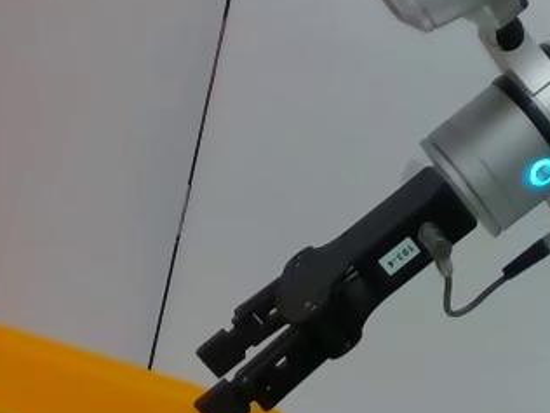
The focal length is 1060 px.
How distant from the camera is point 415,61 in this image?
87.2 centimetres

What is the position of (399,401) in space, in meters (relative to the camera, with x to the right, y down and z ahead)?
(0.103, 0.162, 0.864)

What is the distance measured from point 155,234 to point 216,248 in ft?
0.188

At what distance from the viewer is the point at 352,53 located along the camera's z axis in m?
0.888

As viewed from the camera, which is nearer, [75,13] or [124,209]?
[75,13]

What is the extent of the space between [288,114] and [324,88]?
0.125ft

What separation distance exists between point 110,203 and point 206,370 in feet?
0.617

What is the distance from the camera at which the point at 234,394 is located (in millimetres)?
518

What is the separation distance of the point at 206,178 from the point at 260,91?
88mm

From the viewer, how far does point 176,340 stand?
92.7 centimetres

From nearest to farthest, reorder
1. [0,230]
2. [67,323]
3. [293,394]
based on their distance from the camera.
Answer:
1. [0,230]
2. [67,323]
3. [293,394]

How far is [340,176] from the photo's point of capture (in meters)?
0.888

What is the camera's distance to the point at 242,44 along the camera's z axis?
0.915m

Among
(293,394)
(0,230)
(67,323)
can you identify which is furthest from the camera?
(293,394)

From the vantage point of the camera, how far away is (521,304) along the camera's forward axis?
2.749 ft

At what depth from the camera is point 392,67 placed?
877 millimetres

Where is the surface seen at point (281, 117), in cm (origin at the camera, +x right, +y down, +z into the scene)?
(0.5, -7.5, 90.4)

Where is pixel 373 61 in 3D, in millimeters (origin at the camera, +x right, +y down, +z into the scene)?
(81, -120, 882)

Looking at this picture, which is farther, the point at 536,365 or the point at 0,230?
the point at 536,365

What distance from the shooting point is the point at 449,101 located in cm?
86.3

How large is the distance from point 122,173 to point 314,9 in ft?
0.715

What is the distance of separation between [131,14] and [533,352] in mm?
403
